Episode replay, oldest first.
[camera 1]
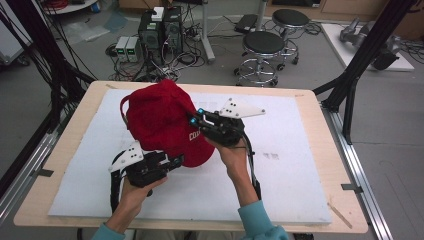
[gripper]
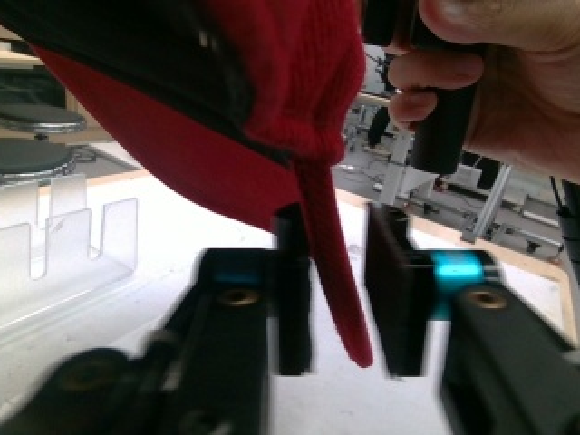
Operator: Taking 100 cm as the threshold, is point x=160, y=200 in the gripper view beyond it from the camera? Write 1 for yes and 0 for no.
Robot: 0
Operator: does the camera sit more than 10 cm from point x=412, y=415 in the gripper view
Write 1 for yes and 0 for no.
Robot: 1
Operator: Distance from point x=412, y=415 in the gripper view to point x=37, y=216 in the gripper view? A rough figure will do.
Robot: 30 cm
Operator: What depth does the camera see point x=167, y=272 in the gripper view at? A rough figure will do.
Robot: 34 cm
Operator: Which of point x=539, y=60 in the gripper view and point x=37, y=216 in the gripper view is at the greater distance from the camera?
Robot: point x=37, y=216 in the gripper view
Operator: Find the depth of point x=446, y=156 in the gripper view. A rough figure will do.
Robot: 20 cm
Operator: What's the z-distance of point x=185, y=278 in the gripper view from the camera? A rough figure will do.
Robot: 33 cm
